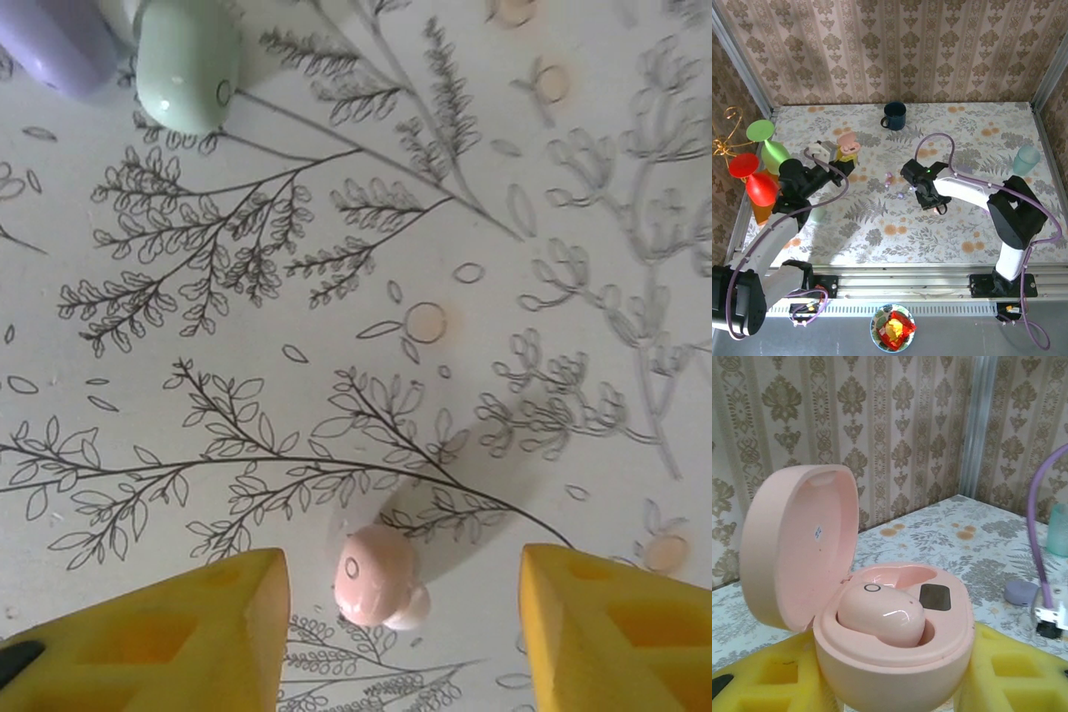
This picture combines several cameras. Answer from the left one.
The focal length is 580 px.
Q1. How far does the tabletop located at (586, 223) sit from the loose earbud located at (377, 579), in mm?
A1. 88 mm

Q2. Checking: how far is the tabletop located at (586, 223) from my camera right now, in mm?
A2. 123 mm

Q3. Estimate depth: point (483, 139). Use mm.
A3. 115 mm

